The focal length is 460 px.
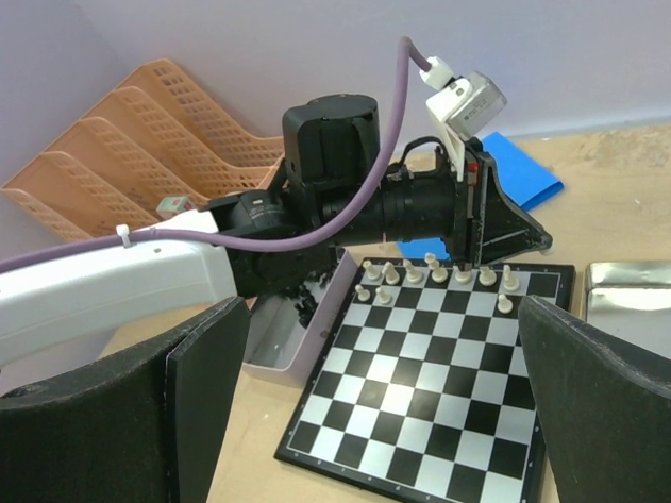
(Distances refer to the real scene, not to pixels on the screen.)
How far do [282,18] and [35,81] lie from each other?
1.367 ft

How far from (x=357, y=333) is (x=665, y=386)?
50.9cm

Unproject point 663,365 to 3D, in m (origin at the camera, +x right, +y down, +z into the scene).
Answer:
(0.064, 0.022, 0.082)

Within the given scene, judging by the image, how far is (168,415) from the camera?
0.327 feet

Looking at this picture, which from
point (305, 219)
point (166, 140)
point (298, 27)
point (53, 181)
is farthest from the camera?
point (166, 140)

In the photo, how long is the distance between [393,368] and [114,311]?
300 mm

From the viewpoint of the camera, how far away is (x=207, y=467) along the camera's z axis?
0.120 metres

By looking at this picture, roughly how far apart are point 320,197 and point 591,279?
299 millimetres

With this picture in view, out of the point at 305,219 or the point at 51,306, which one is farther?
the point at 305,219

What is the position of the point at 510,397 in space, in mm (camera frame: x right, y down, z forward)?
(171, 142, 431)

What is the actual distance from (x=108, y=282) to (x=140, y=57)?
70.9 centimetres

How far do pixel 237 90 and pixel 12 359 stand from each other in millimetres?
660

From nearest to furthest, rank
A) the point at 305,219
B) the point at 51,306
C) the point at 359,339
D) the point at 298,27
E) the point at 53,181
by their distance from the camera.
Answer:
the point at 51,306 → the point at 305,219 → the point at 359,339 → the point at 298,27 → the point at 53,181

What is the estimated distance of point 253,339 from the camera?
657mm

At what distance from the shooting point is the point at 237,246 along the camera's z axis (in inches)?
13.03

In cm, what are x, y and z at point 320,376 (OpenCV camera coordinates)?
(-1.7, 15.1, 55.8)

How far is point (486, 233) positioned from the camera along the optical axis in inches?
15.29

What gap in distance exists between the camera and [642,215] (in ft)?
1.647

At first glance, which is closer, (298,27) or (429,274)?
(429,274)

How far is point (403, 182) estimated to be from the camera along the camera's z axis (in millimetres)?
370

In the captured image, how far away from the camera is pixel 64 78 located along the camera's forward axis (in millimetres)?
828

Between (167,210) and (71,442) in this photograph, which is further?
(167,210)

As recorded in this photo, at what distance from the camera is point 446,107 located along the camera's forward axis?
0.324 metres
